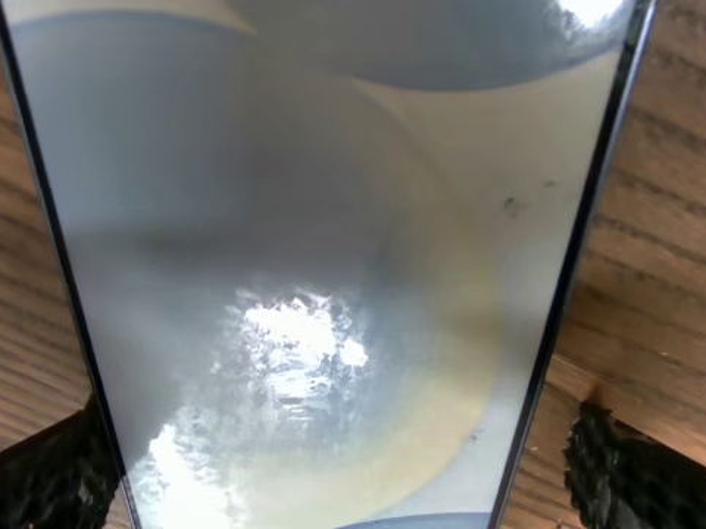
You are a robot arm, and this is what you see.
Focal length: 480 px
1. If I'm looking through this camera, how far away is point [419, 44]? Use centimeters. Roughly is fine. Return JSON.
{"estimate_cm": 6}
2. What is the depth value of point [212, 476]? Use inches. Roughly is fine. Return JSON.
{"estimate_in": 4}
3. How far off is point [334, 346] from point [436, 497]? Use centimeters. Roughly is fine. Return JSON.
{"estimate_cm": 5}
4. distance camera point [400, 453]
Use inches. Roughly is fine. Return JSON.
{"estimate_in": 4}
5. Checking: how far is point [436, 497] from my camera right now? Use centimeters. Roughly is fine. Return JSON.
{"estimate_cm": 10}
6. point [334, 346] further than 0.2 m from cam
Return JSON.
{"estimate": false}
